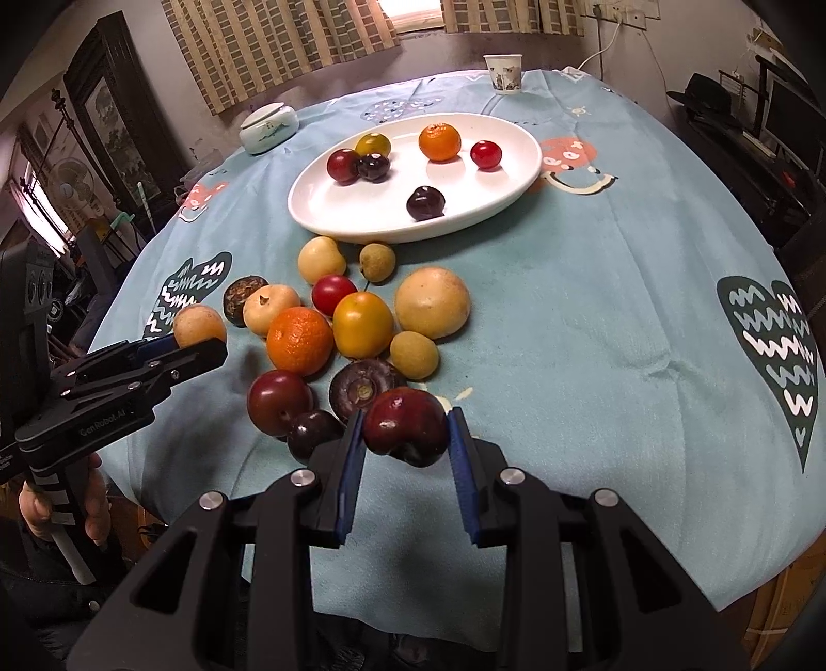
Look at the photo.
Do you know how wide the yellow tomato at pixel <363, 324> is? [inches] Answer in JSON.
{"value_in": 1.4}
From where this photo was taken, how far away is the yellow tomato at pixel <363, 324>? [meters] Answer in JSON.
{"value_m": 0.176}
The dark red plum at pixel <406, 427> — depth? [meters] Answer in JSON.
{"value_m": 0.104}
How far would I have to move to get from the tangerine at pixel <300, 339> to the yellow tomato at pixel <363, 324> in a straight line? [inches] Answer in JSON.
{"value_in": 1.6}
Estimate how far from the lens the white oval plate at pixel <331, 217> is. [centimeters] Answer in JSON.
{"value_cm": 28.9}
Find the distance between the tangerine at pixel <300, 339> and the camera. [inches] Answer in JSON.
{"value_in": 7.1}
